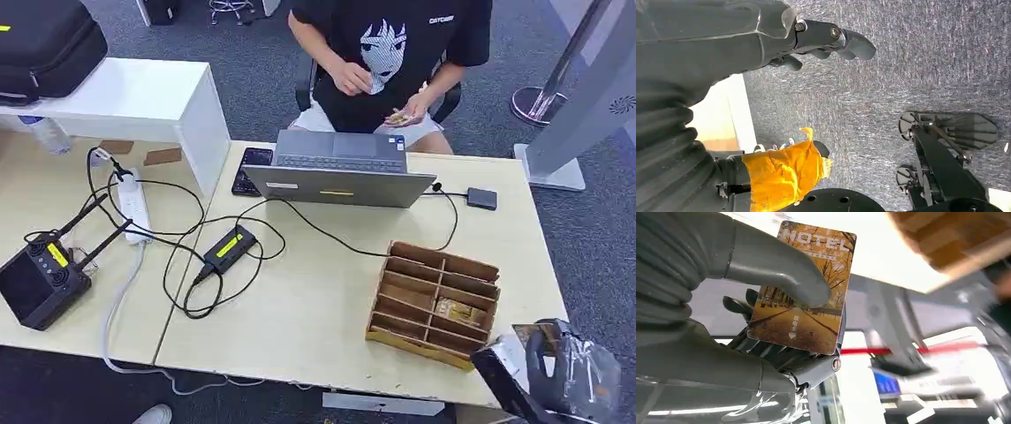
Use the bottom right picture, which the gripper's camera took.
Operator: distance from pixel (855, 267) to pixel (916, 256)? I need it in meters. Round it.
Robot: My estimate is 0.13 meters.
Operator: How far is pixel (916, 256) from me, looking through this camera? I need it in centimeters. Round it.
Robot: Around 40 centimeters.
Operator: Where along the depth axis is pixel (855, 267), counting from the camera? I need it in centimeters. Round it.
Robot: Around 40 centimeters.
